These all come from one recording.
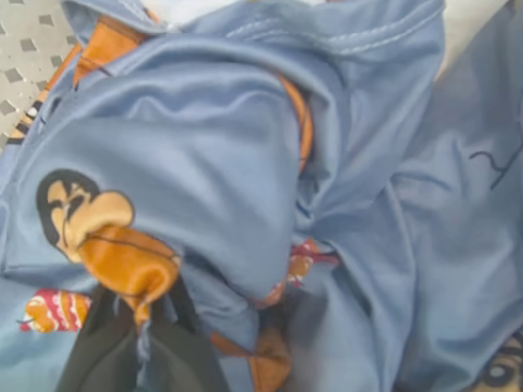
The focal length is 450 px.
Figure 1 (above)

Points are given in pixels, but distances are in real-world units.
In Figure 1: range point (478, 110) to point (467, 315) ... 6.3cm
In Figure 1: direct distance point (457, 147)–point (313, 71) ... 5.6cm
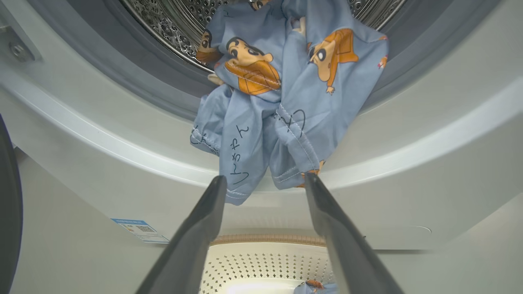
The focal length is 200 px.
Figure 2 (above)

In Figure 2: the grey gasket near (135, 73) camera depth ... 18.4cm
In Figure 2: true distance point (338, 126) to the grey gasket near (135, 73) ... 18.9cm
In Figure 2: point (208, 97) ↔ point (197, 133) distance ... 3.5cm
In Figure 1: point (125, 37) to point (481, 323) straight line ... 14.0cm
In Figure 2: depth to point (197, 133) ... 19.1cm
